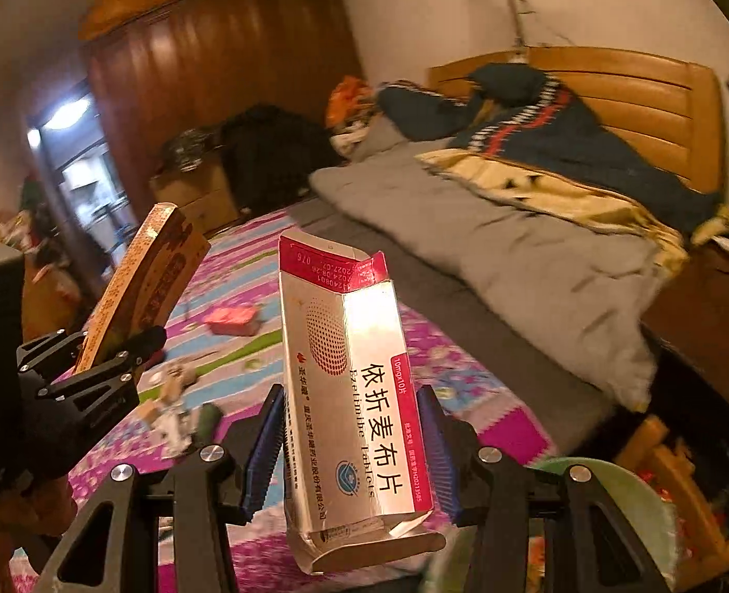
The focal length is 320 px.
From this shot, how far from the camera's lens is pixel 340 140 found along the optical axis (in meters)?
1.614

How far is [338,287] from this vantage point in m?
0.147

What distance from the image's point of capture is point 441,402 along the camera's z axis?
1.327 ft

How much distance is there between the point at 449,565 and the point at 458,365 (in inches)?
11.97

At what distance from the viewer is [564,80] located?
779mm

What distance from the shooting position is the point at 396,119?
1314 mm

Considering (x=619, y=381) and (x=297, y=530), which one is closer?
(x=297, y=530)

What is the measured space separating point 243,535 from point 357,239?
2.698 ft

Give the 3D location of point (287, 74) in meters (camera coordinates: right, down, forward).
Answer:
(-0.534, -1.603, 1.842)

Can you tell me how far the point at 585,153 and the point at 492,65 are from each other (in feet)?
1.899

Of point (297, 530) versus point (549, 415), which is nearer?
point (297, 530)

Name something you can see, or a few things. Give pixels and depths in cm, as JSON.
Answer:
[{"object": "grey quilt", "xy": [482, 258], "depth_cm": 56.0}, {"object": "orange box", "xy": [145, 279], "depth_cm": 17.5}]

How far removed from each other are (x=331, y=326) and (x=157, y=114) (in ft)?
7.804

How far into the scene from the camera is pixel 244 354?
595 mm

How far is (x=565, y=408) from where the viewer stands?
1.167ft

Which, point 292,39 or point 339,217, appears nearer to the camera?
point 339,217

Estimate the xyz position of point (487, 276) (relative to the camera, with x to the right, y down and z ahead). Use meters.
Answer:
(0.221, -0.037, 0.544)

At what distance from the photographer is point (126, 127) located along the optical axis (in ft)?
4.954
